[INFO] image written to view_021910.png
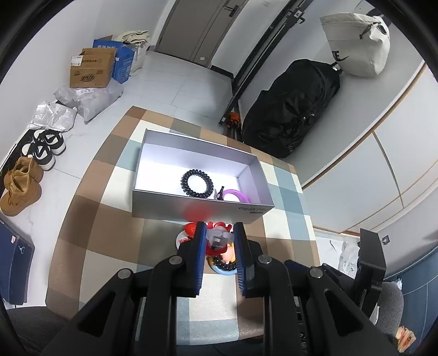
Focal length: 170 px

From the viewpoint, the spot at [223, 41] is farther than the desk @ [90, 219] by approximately 146.4 cm.
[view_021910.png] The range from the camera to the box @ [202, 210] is 19.7 cm.
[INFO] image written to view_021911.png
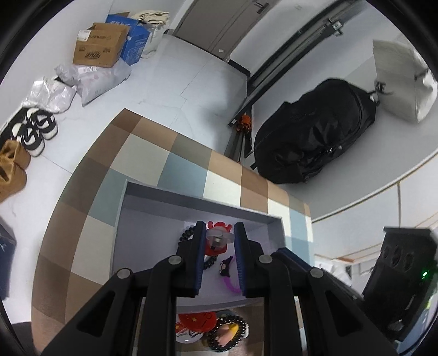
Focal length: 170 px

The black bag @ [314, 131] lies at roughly 38.5 cm from the camera.
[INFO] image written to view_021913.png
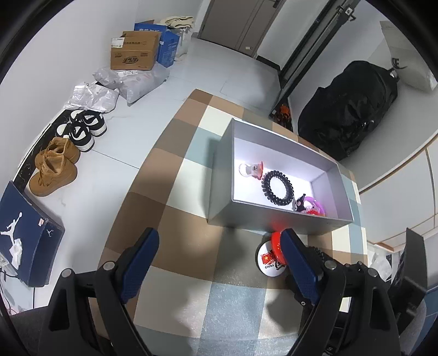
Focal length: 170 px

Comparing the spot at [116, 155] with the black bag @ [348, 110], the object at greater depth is the spot at [116, 155].
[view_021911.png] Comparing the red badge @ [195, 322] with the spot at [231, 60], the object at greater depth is the spot at [231, 60].
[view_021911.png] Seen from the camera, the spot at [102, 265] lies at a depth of 12.1 cm.
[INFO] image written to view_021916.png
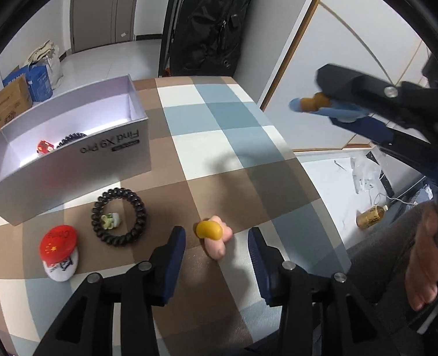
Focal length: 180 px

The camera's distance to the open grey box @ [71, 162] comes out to 9.8 cm.
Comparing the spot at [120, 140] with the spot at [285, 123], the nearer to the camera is the spot at [120, 140].
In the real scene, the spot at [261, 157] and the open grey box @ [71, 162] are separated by 19.3 cm, point to point.
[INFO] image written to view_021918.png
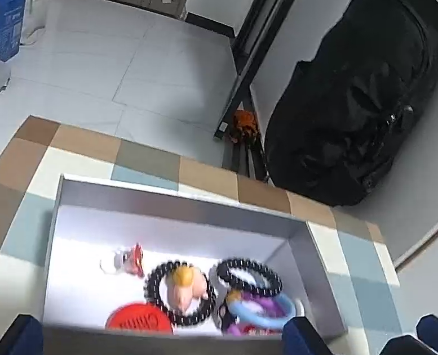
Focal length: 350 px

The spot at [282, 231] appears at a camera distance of 26.5 cm.
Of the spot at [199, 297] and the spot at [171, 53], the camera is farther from the spot at [171, 53].
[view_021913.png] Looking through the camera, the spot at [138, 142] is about 67.1 cm away.
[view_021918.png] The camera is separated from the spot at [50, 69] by 117.9 cm.
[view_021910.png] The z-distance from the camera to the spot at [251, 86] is 120.9 cm.
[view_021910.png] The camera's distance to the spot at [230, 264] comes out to 19.6 cm.
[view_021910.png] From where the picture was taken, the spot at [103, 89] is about 69.2 cm away.
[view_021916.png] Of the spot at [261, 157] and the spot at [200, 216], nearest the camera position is the spot at [200, 216].
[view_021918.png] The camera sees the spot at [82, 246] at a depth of 22.7 cm.
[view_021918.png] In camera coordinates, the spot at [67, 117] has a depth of 100.3 cm.
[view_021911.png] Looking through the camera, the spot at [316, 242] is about 64.4 cm away.
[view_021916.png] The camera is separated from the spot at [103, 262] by 10.6 cm.
